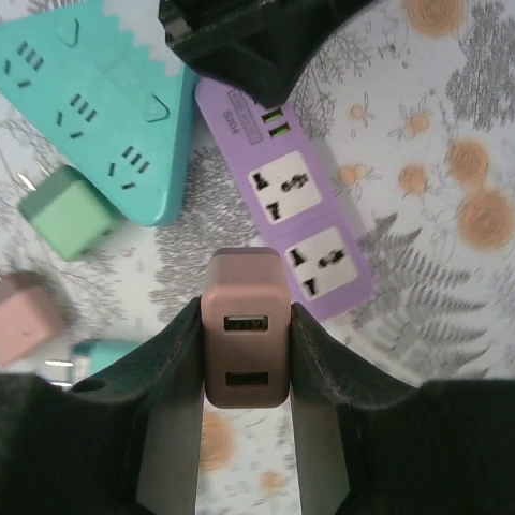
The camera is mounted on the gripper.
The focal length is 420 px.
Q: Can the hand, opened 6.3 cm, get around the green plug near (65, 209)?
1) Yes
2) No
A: 1
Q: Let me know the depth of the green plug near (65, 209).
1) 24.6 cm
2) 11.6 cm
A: 1
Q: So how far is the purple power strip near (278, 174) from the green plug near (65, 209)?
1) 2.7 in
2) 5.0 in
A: 2
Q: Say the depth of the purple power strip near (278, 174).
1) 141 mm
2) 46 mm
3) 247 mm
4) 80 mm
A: 3
